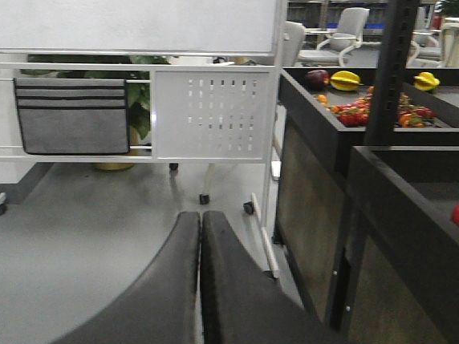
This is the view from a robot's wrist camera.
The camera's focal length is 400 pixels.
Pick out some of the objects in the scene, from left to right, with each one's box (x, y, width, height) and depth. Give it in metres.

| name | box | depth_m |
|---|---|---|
| gray towel | [14, 78, 115, 77] | 1.478 |
| black display shelf | [278, 67, 181, 110] | 0.927 |
| red fruit | [304, 69, 26, 22] | 1.465 |
| yellow fruit | [330, 71, 32, 20] | 1.450 |
| red fruit | [337, 114, 20, 13] | 1.109 |
| yellow fruit | [413, 71, 27, 20] | 1.435 |
| red fruit | [413, 107, 21, 12] | 1.151 |

